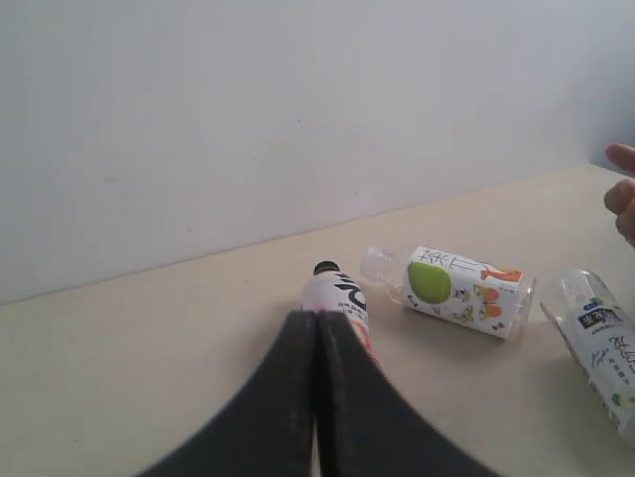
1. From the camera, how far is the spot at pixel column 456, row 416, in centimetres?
44.4 centimetres
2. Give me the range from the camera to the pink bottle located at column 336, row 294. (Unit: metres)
0.483 metres
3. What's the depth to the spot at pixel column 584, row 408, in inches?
17.9 inches
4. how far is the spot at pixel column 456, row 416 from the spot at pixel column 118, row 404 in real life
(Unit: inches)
11.3 inches
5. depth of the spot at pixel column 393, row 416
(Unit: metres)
0.076 metres
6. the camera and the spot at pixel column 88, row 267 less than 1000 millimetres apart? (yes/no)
yes
